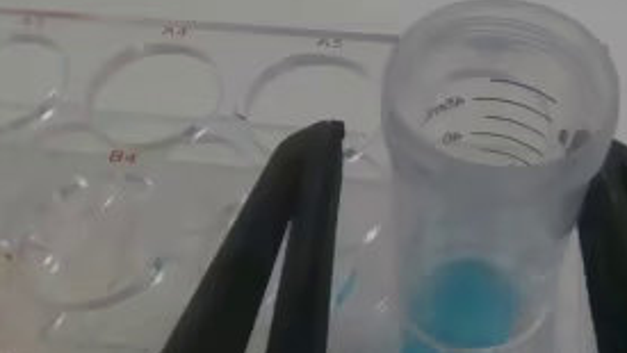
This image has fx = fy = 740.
Prompt: Measure the straight-line distance from the spot at <475, 304> to the spot at <482, 226>. Use cm.
Response: Around 2 centimetres

Prompt: Estimate how far from the lens the spot at <475, 304> is. Use cm.
Response: Around 13 centimetres

Prompt: Find which of the spot at <520, 60> and the spot at <338, 99> lies farther from the camera.
Response: The spot at <338, 99>

Prompt: Please estimate how far the spot at <614, 158> lies from the spot at <338, 99>. Use cm.
Response: Around 15 centimetres

Prompt: Which is farther out, the spot at <64, 10> or the spot at <482, 226>?
Response: The spot at <64, 10>

Prompt: Please compare the spot at <365, 263> and the spot at <614, 158> and say which is nearer to the camera.
Response: The spot at <614, 158>

Prompt: Measure the spot at <64, 10> to the spot at <520, 60>, straight line. Use cm.
Response: Around 23 centimetres

